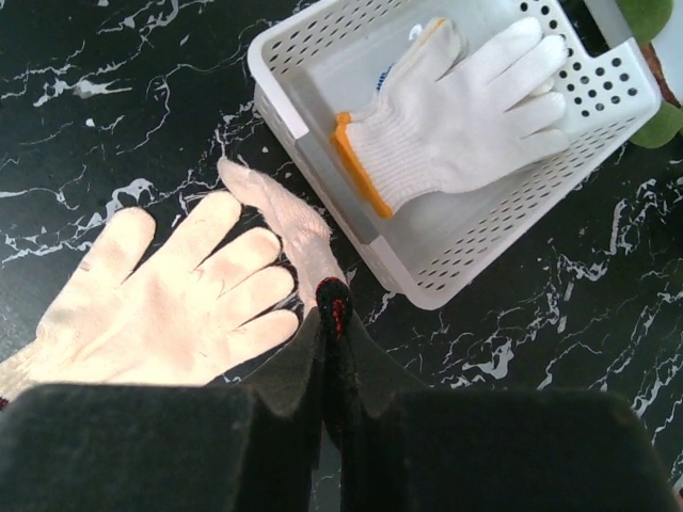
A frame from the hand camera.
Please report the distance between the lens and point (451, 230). Point (451, 230) sits about 38.0 centimeters away.
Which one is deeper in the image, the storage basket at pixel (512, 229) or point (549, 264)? I think point (549, 264).
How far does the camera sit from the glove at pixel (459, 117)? It's about 35.8 centimeters away.
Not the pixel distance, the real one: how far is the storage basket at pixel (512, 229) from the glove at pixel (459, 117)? I get 11.4 centimeters.
